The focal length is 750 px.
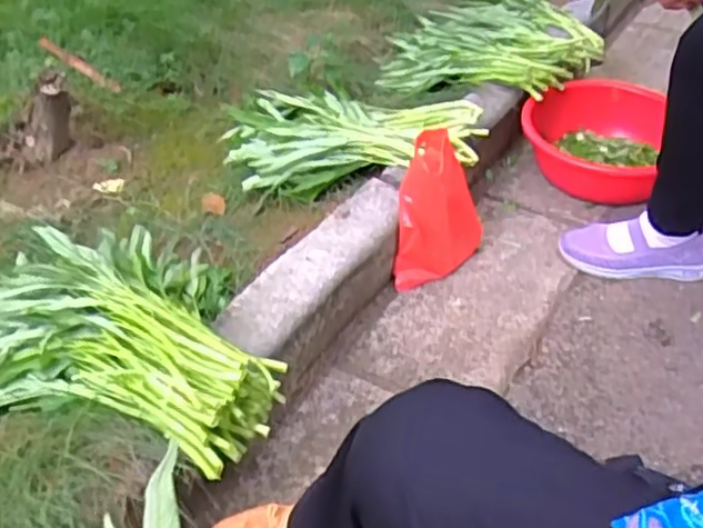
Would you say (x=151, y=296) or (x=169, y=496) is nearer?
(x=169, y=496)

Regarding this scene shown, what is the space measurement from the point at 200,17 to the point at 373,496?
5.730 feet

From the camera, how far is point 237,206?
134.3cm

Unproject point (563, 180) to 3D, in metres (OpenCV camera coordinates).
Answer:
(0.423, -0.166, 1.456)

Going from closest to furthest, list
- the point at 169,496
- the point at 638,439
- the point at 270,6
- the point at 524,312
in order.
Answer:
the point at 169,496
the point at 638,439
the point at 524,312
the point at 270,6

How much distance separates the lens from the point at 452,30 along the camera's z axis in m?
1.73

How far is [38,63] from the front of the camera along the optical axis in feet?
5.95

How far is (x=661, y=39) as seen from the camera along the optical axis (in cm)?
204.4

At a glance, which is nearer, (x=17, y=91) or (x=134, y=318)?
(x=134, y=318)

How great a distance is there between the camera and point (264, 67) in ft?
5.35

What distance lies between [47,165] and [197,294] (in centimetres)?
56.6

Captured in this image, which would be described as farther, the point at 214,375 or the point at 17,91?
the point at 17,91

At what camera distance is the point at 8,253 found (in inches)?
48.34

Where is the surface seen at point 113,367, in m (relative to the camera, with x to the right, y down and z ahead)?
(-0.264, 0.114, 0.888)

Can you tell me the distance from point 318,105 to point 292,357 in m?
0.66

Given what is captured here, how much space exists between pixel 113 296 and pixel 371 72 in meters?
1.06

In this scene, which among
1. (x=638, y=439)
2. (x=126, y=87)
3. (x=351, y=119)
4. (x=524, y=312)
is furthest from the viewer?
(x=126, y=87)

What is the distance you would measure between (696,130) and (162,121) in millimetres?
1114

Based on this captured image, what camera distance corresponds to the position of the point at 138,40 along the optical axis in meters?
1.88

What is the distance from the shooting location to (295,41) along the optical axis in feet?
6.44

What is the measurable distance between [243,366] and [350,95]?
0.98m

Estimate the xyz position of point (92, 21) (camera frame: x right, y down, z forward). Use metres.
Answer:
(-0.664, -0.629, 1.987)

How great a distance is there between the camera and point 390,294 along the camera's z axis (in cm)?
125.0
